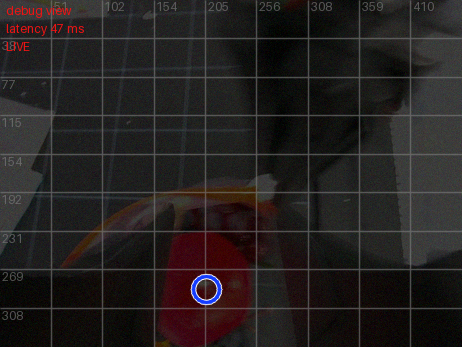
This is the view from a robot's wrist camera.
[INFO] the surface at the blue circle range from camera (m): 0.176
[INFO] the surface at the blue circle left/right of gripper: left
